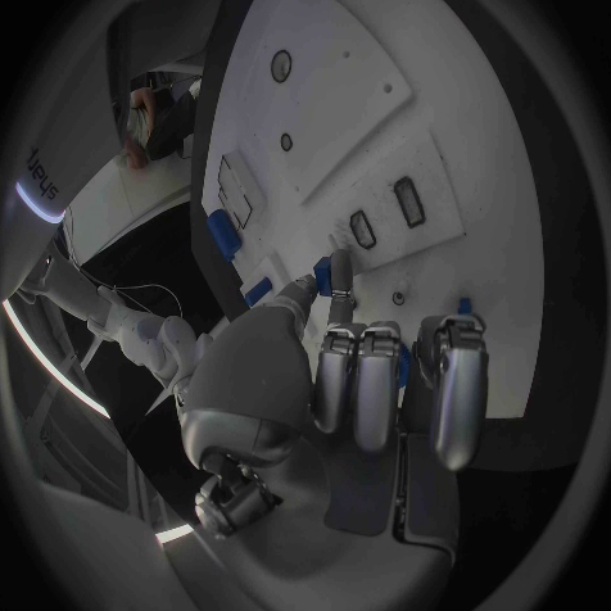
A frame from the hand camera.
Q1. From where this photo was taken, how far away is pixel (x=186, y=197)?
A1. Pixel (x=186, y=197) sits about 134.8 centimetres away.

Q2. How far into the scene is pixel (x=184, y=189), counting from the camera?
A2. About 134.1 centimetres from the camera.

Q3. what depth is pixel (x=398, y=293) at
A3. Depth: 10.8 centimetres.

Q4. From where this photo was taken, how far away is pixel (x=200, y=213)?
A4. That's 33.6 centimetres.

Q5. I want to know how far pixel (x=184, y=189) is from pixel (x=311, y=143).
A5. 190.4 centimetres

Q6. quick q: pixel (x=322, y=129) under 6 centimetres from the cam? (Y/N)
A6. N

